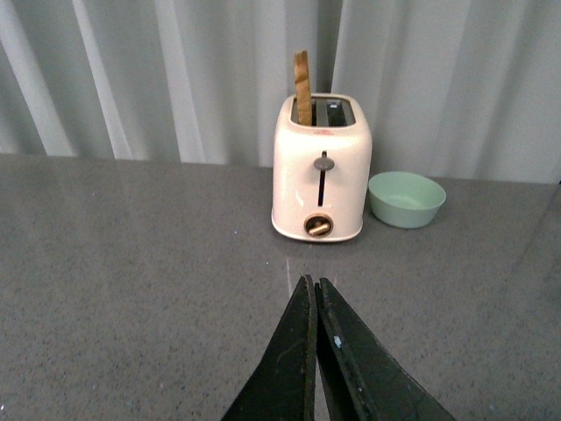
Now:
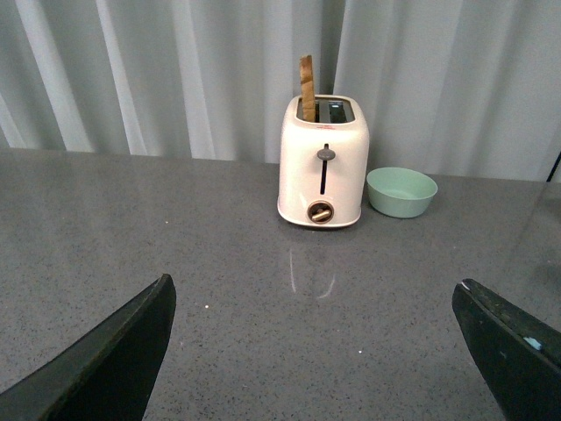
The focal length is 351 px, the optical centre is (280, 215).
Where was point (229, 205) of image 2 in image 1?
[219, 216]
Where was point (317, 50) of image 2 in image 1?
[313, 44]
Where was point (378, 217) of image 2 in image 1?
[381, 228]
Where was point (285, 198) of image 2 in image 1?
[280, 211]
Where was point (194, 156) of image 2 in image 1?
[182, 160]
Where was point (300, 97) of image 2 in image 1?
[295, 97]
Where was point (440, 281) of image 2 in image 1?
[452, 303]
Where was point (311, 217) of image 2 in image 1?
[308, 230]
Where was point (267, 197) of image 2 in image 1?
[261, 206]
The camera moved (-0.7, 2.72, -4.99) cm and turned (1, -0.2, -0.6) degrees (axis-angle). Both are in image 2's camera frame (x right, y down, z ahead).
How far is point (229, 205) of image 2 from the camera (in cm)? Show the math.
Match in image 1: (219, 216)
Lens distortion: small
With the camera's turn undone = (219, 216) rotated by (-1, 0.2, 0.6) degrees = (220, 221)
Shift in y = 221 − 205 = 16 px
Pixels from centre = 221 − 215 = 6 px
Depth = (focal length × move down − pixels from centre × move ahead) ÷ shift = (351 × 2.72 − 6 × (-4.99)) ÷ 16 = (954.72 − (-29.94)) ÷ 16 = 984.66 ÷ 16 = 61.5 cm
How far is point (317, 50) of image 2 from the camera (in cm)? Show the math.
Match in image 1: (313, 44)
Lens distortion: small
With the camera's turn undone = (313, 44) rotated by (-1, 0.2, 0.6) degrees = (316, 52)
Shift in y = 52 − 50 = 2 px, too small to triangulate
Depth by eye ≈ 64.5 cm
